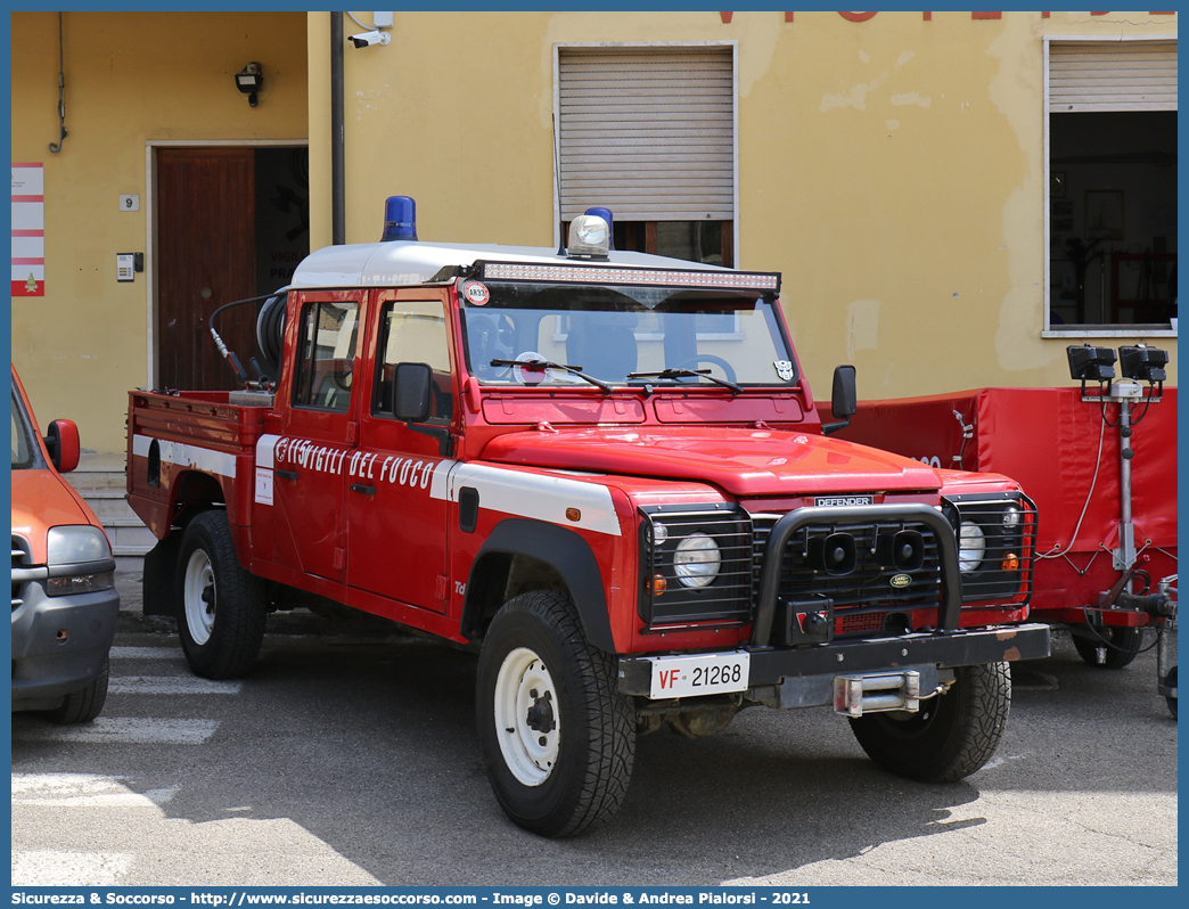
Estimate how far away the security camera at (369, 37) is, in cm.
979.7
